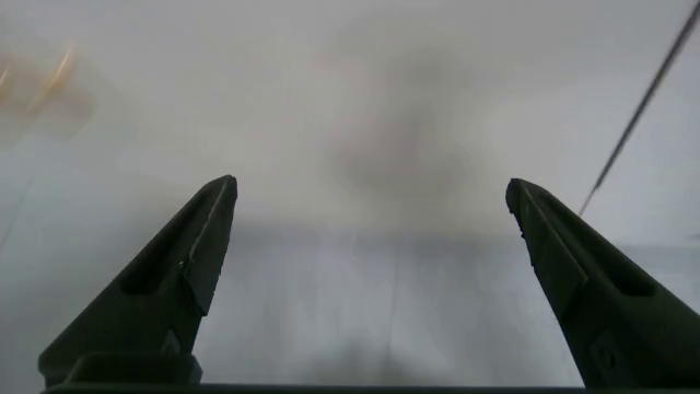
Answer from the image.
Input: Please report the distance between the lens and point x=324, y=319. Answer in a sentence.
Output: From the lens, point x=324, y=319 is about 764mm away.
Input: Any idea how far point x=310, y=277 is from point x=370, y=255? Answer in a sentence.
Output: In the real scene, point x=310, y=277 and point x=370, y=255 are separated by 153mm, point to point.
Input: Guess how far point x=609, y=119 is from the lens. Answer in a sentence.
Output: Along the camera's viewing axis, point x=609, y=119 is 248mm out.
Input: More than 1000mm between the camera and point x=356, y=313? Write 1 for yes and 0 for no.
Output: 0
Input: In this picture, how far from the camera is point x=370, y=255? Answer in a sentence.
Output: The estimated depth of point x=370, y=255 from the camera is 770mm.
